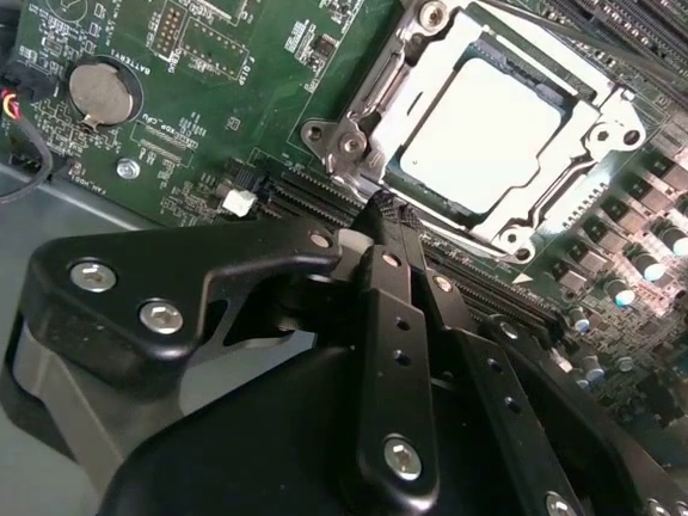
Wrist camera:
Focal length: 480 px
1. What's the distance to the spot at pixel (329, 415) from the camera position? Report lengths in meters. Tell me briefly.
About 0.074m from the camera.
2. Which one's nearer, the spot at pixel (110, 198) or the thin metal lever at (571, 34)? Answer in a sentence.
The thin metal lever at (571, 34) is closer.
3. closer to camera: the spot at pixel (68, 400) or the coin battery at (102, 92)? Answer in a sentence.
The spot at pixel (68, 400) is closer to the camera.
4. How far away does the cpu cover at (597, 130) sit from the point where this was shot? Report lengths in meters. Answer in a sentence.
It's roughly 0.152m from the lens.
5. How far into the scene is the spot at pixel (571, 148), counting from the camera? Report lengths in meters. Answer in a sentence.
It's 0.156m away.
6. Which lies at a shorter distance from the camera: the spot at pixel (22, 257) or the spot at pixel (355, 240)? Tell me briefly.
Closer: the spot at pixel (355, 240)
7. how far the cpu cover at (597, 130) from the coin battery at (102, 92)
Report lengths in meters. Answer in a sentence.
I'd say 0.161m.
